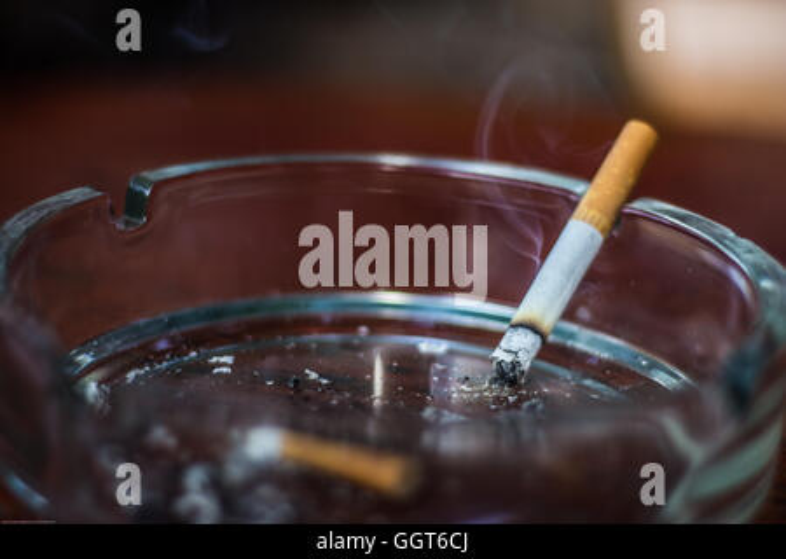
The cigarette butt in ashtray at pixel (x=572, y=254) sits 348 millimeters from the camera.
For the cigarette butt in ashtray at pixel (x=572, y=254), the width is 9 millimeters.
